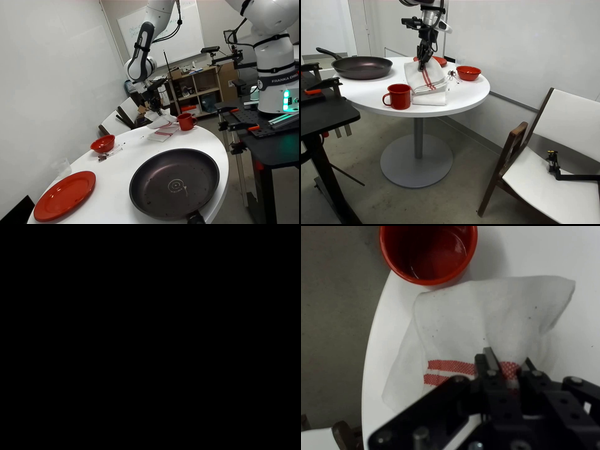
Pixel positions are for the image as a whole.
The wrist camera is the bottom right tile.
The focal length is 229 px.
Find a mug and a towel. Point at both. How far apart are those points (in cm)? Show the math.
Mug: at (432, 254), depth ≈ 29.1 cm
Towel: at (457, 323), depth ≈ 18.1 cm
Offset in the image plane ≈ 10.0 cm
Depth offset = 29.1 − 18.1 = 11.0 cm
Total distance = √(offset in the image plane² + depth offset²) = √(10.0² + 11.0²) = 14.9 cm
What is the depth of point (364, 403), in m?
0.31
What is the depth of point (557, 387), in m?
0.12
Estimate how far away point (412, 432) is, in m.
0.09
